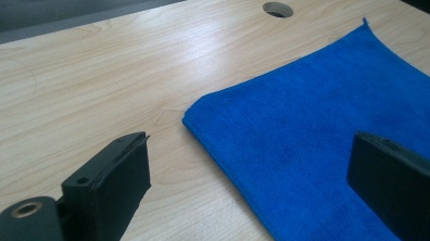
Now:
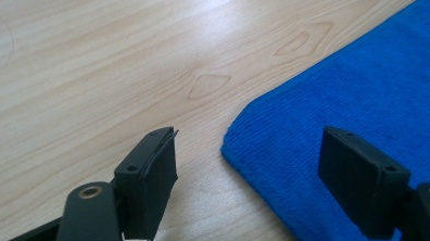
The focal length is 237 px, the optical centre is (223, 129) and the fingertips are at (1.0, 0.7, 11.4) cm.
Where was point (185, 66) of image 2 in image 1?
[155, 104]
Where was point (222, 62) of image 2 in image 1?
[181, 101]
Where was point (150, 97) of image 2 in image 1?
[129, 123]
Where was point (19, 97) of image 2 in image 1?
[38, 121]
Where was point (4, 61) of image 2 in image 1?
[29, 97]
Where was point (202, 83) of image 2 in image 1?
[166, 115]
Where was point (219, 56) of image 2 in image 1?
[179, 98]
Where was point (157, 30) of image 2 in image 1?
[139, 79]
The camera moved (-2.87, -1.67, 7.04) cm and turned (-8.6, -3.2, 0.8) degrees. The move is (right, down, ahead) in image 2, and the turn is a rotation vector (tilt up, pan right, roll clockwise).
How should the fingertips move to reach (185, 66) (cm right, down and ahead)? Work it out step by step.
Match in image 1: (155, 104)
Lens distortion: small
With the camera's turn undone = (155, 104) rotated by (8.6, 3.2, -0.8) degrees = (167, 69)
Parallax in x = 167 - 185 = -18 px
Pixels from centre = 167 - 223 = -56 px
Depth = (focal length * move right - pixels from centre * move ahead) / parallax = (237 * (-2.87) - (-56) * 7.04) / (-18) = (-680.19 - (-394.24)) / (-18) = -285.95 / (-18) = 15.9 cm
Right of the camera = (x - centre x) * depth / focal length = (185 - 223) * 15.9 / 237 = -2.5 cm
Down from the camera = (y - centre y) * depth / focal length = (66 - 129) * 15.9 / 237 = -4.2 cm
From the fingertips = (right, down, depth) - fingertips = (-2.5, -4.2, 15.9) - (1.0, 0.7, 11.4) = (-3.5, -4.9, 4.5) cm
Between the fingers? no
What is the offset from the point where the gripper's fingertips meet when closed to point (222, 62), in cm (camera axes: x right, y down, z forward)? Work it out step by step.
Match in image 1: (181, 101)
Lens distortion: small
With the camera's turn undone = (181, 101) rotated by (8.6, 3.2, -0.8) degrees = (193, 65)
Parallax in x = 193 - 222 = -29 px
Pixels from centre = 193 - 223 = -30 px
Depth = (focal length * move right - pixels from centre * move ahead) / parallax = (237 * (-2.87) - (-30) * 7.04) / (-29) = (-680.19 - (-211.2)) / (-29) = -468.99 / (-29) = 16.2 cm
Right of the camera = (x - centre x) * depth / focal length = (222 - 223) * 16.2 / 237 = -0.1 cm
Down from the camera = (y - centre y) * depth / focal length = (62 - 129) * 16.2 / 237 = -4.6 cm
From the fingertips = (right, down, depth) - fingertips = (-0.1, -4.6, 16.2) - (1.0, 0.7, 11.4) = (-1.1, -5.3, 4.8) cm
Between the fingers? no
